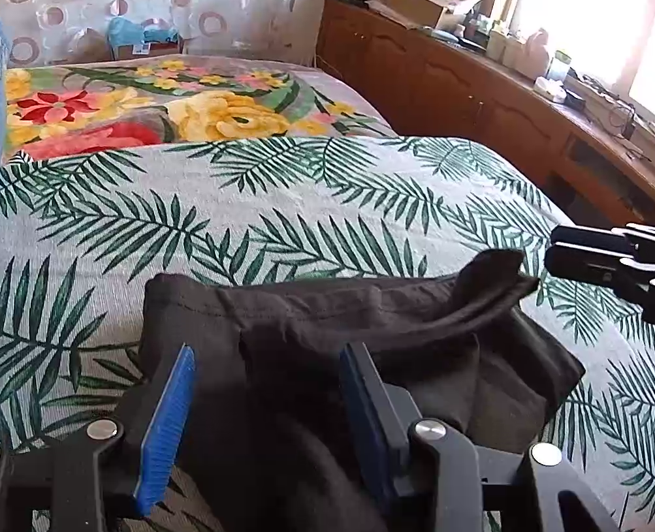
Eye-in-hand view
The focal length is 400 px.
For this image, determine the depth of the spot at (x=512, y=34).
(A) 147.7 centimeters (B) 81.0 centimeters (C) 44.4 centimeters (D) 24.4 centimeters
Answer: (A)
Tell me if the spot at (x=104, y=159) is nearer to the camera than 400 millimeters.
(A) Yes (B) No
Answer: (A)
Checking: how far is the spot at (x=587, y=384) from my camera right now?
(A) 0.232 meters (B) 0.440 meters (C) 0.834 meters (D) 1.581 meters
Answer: (A)
